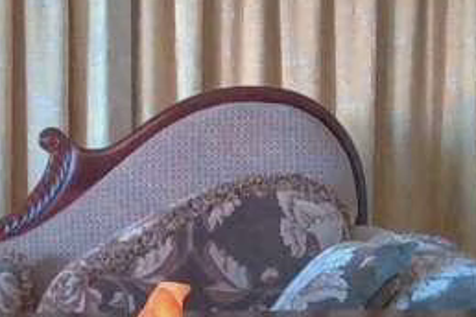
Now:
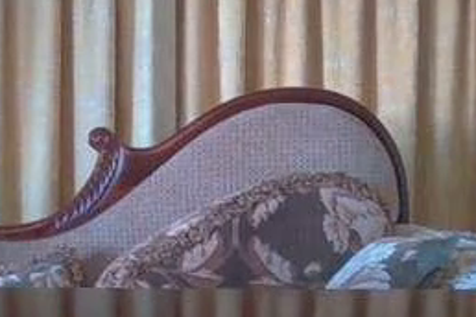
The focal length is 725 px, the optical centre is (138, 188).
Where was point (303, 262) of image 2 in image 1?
[260, 268]
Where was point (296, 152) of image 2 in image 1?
[253, 153]
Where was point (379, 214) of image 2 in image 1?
[337, 217]
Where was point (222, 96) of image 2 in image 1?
[178, 95]
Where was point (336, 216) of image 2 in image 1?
[294, 219]
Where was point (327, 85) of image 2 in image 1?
[285, 84]
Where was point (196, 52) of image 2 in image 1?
[152, 49]
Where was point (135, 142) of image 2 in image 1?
[89, 143]
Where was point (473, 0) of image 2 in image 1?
out of view
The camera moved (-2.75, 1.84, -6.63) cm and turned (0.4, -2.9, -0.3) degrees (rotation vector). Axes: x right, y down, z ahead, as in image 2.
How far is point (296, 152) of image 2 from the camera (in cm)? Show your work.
In image 1: (253, 153)
Lens distortion: small
Corrected for the turn = (253, 153) rotated by (-0.4, 2.9, 0.3) degrees = (291, 158)
Parallax in y = 158 − 152 = 6 px, too small to triangulate
Depth by eye ≈ 185.3 cm
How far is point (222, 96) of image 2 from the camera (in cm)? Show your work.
In image 1: (178, 95)
Lens distortion: small
Corrected for the turn = (178, 95) rotated by (-0.4, 2.9, 0.3) degrees = (215, 100)
Parallax in x = 215 − 222 = -7 px, too small to triangulate
Depth by eye ≈ 244.8 cm
